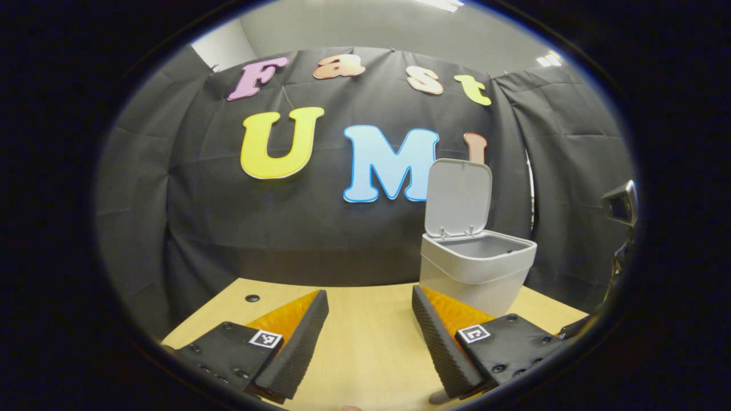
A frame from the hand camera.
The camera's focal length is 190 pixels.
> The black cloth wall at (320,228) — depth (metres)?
The distance from the camera to the black cloth wall at (320,228) is 0.664 m.
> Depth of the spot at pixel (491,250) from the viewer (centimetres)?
In camera coordinates, the spot at pixel (491,250) has a depth of 39.4 cm.
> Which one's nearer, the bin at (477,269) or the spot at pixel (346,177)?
Measured from the camera, the closer of the bin at (477,269) and the spot at pixel (346,177) is the bin at (477,269).
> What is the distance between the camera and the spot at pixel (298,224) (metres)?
The camera is separated from the spot at pixel (298,224) by 0.645 m.
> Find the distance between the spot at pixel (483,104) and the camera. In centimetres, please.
The spot at pixel (483,104) lies at roughly 77.6 cm from the camera.
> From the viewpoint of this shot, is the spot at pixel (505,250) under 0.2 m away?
no
